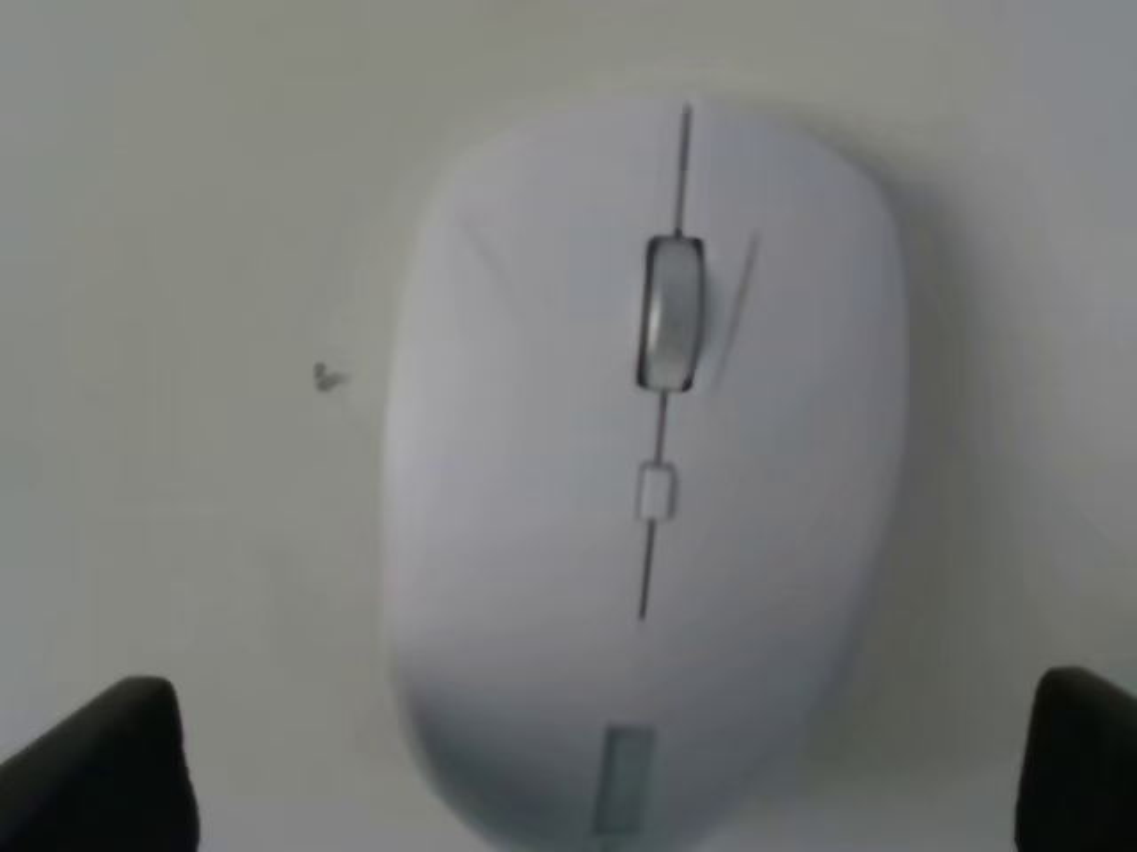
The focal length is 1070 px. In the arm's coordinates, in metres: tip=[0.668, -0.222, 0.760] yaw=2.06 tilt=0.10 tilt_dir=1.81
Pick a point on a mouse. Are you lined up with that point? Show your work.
Mouse: pixel (644, 481)
Where the gripper would land: (593, 643)
Offset right in the picture ≈ 0.007 m
Offset up in the picture ≈ 0.019 m
Picture right, in the arm's axes = (cos(yaw), sin(yaw)) = (cos(2.06), sin(2.06)) = (-0.470, 0.883)
Picture up, in the arm's axes = (-sin(yaw), cos(yaw)) = (-0.883, -0.470)
Move = offset right × picture right + offset up × picture up = 0.007 × (-0.470, 0.883) + 0.019 × (-0.883, -0.470) = (-0.020, -0.003) m
Goal = tip + move = (0.668, -0.222) + (-0.020, -0.003) = (0.648, -0.225) m
Length of the move = √((-0.020)² + (-0.003)²) = 0.02022 m
Lined up (within 0.02 m)? 0.02022 ≥ 0.02, so no
